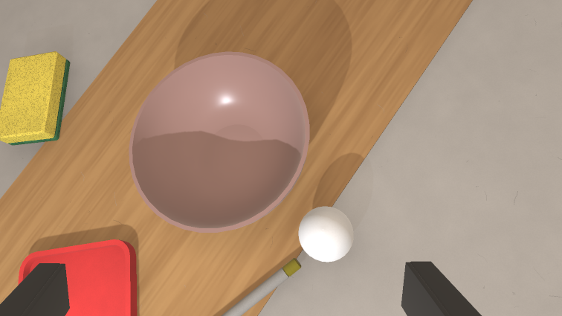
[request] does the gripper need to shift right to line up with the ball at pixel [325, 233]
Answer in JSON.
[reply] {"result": true}
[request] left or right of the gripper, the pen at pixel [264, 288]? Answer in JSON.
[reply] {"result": "right"}
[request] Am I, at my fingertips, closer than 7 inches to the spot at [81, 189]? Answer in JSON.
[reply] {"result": false}
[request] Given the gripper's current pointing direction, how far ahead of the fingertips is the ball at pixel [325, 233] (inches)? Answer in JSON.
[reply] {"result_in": 7.2}
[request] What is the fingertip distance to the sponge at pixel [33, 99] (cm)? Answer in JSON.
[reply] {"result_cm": 40.0}
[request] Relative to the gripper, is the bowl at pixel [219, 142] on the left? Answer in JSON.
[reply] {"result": true}
